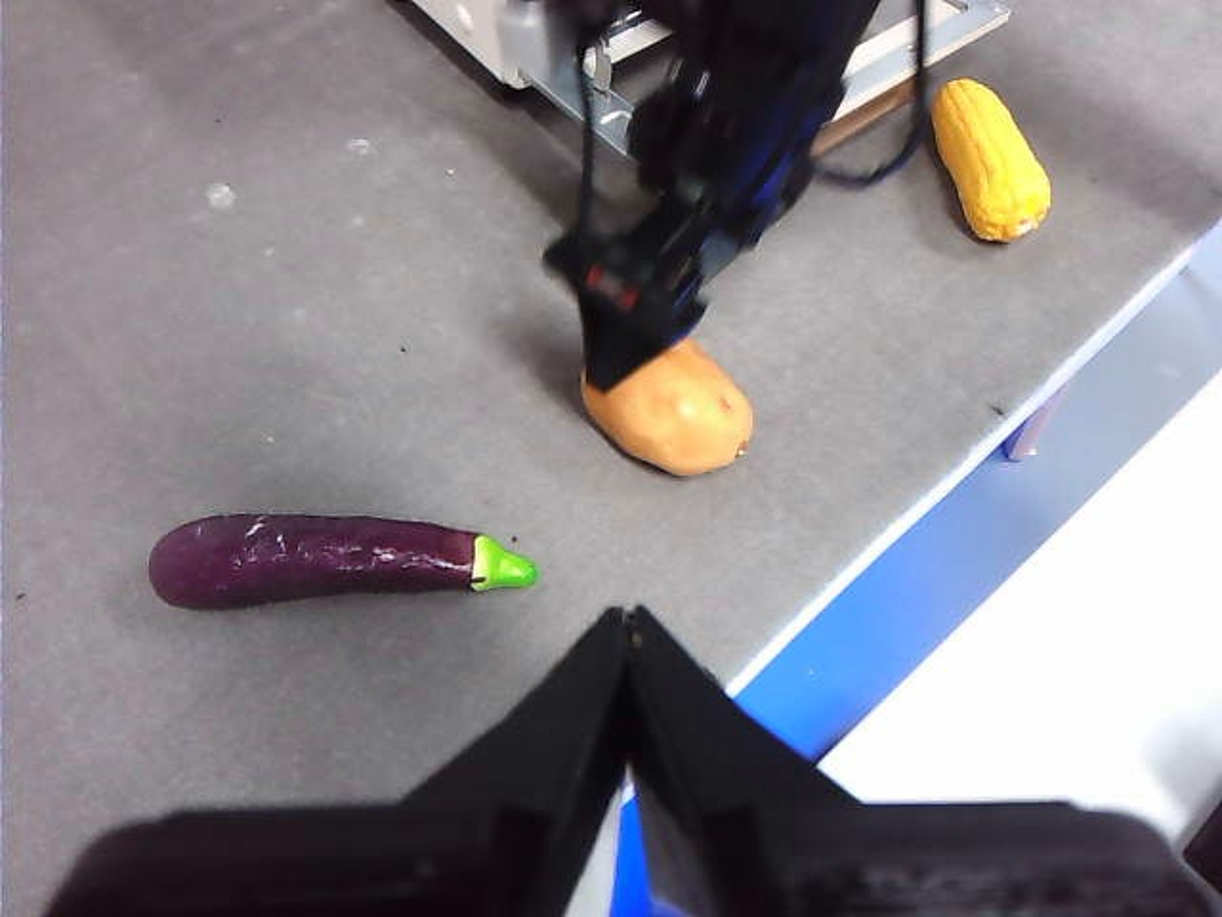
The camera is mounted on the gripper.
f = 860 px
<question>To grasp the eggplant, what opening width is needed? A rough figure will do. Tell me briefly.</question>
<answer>For the eggplant, the width is 3 cm.</answer>
